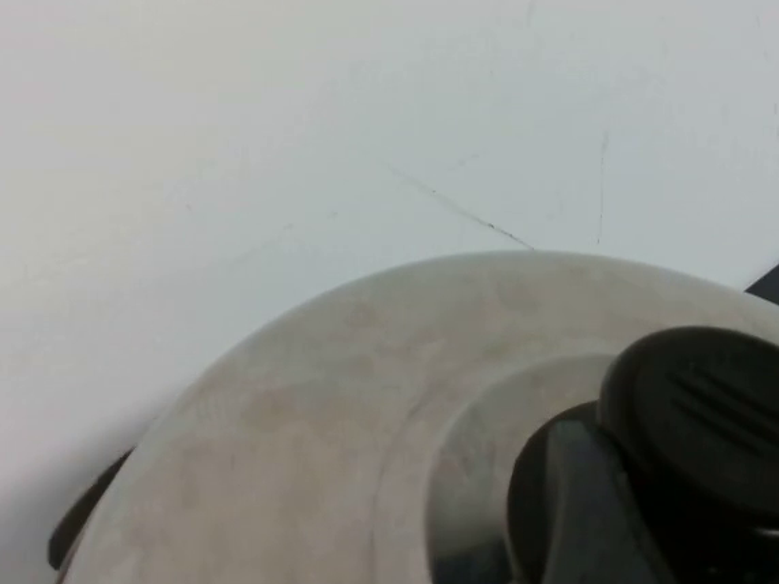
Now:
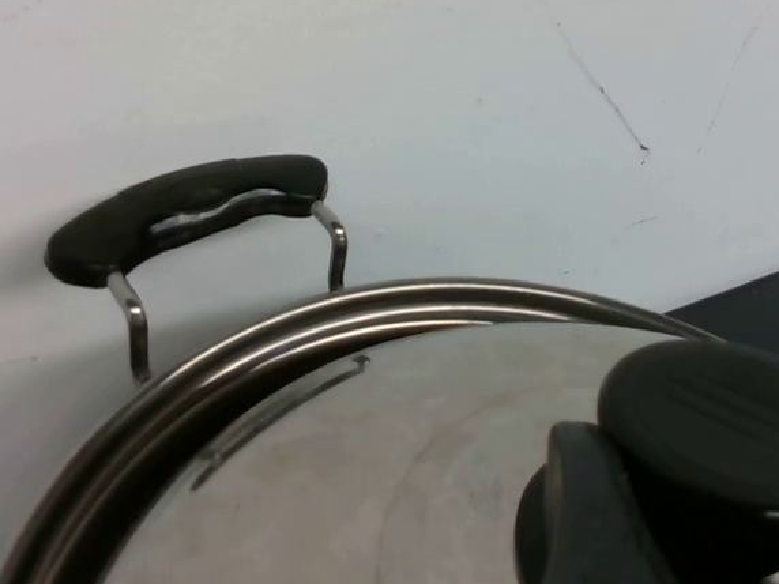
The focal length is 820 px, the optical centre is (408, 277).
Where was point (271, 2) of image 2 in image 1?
[193, 265]
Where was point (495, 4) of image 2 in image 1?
[384, 200]
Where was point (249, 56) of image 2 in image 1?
[187, 313]
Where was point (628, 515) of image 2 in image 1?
on the gripper
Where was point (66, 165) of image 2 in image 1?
[52, 454]
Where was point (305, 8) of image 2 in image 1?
[224, 260]
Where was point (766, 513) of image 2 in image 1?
on the gripper
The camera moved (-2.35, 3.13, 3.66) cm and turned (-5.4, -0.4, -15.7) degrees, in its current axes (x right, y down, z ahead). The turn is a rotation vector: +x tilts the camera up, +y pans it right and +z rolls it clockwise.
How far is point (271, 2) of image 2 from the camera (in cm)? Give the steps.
In image 1: (193, 265)
Lens distortion: small
Without the rotation = (193, 265) rotated by (5.4, 0.4, 15.7) degrees = (219, 131)
Disparity in y = 131 - 2 = 129 px
Pixels from centre = 131 - 277 = -146 px
Depth = (focal length × move down - pixels from centre × move ahead) / disparity = (820 × 3.13 - (-146) × 3.66) / 129 = (2566.6 - (-534.36)) / 129 = 3100.96 / 129 = 24.0 cm
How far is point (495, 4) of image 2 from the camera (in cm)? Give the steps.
In image 1: (384, 200)
Lens distortion: small
Without the rotation = (384, 200) rotated by (5.4, 0.4, 15.7) degrees = (422, 119)
Disparity in y = 119 - 4 = 115 px
Pixels from centre = 119 - 277 = -158 px
Depth = (focal length × move down - pixels from centre × move ahead) / disparity = (820 × 3.13 - (-158) × 3.66) / 115 = (2566.6 - (-578.28)) / 115 = 3144.88 / 115 = 27.3 cm
